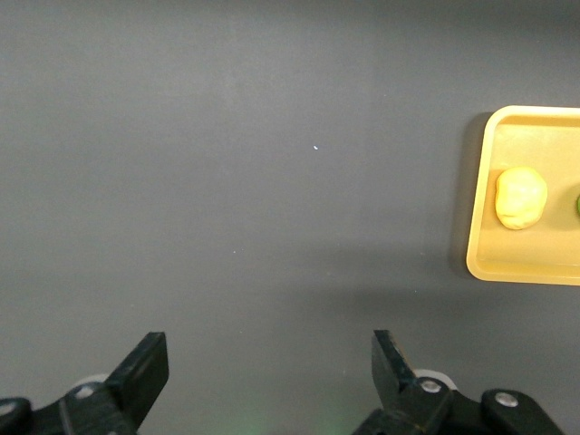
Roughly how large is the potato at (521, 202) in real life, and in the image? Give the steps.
Physical span ≈ 9.1 cm
Opposite edges: (521, 166), (521, 228)
Span in the image = 228 - 166 = 62 px
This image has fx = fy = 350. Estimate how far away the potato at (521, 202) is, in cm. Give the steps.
Depth = focal length · physical span / span in the image = 350 · 9.1 / 62 = 51.4 cm
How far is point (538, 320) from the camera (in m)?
0.588
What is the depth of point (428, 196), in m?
0.555
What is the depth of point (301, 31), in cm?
51.5
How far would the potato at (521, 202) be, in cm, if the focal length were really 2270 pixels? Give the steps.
Depth = focal length · physical span / span in the image = 2270 · 9.1 / 62 = 333.2 cm
